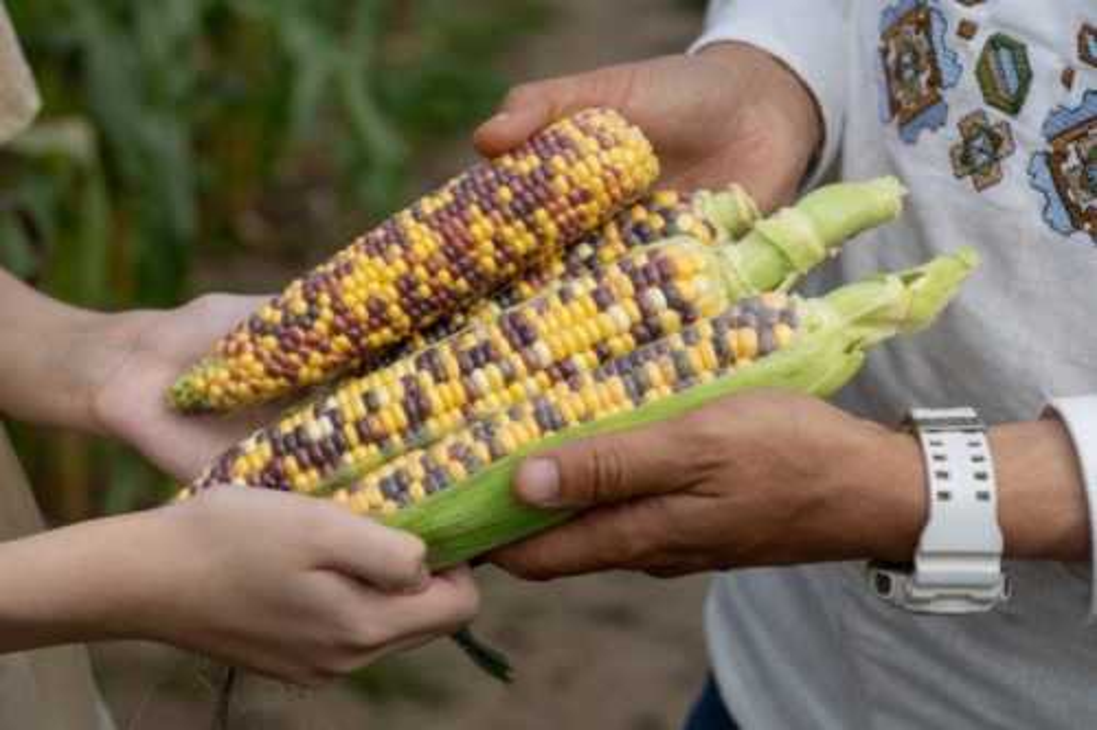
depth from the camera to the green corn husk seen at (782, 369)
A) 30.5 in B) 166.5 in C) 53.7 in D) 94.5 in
A

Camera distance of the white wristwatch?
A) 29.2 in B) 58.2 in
A

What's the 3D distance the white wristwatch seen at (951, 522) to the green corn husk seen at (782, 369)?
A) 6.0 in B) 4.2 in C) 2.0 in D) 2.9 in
D

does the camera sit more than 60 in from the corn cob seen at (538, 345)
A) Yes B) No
B

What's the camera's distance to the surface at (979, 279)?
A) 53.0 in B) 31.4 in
B

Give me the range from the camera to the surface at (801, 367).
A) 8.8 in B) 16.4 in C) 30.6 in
C

